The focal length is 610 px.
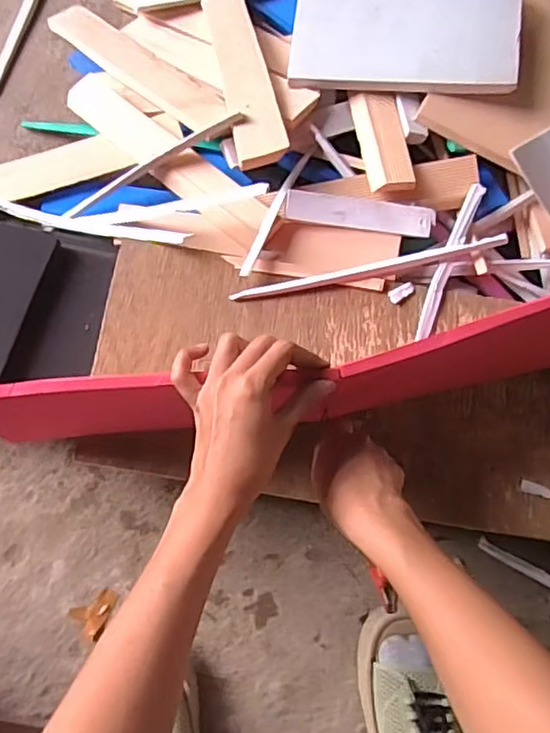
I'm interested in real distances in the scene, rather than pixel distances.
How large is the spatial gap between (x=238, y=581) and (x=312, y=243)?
0.344m

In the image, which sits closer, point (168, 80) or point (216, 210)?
point (216, 210)

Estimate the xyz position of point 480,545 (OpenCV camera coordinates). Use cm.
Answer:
(20.7, 18.1, 61.6)

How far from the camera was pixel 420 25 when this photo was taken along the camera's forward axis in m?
0.623

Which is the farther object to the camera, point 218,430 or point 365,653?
point 365,653

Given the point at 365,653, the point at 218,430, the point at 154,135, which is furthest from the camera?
the point at 154,135

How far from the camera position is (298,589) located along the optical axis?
0.606m

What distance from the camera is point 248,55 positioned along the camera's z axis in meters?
0.648

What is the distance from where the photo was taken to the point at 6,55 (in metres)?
0.738

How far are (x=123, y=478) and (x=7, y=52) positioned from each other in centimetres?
53.6

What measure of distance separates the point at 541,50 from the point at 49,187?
1.764 feet

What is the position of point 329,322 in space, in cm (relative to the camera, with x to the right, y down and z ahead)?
(5.4, -4.3, 60.0)

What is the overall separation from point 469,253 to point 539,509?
25.6 centimetres

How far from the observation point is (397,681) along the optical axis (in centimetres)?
53.8

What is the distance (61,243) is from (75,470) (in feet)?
0.750

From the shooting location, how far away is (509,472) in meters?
0.567

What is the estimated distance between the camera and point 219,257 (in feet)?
1.995

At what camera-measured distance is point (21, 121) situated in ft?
2.326

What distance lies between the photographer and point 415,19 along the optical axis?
62.5 cm

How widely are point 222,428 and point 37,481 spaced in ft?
1.022

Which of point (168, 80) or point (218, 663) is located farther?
point (168, 80)

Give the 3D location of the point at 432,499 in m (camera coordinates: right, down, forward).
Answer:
(0.144, 0.123, 0.561)

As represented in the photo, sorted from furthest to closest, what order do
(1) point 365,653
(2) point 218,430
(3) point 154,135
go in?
1. (3) point 154,135
2. (1) point 365,653
3. (2) point 218,430
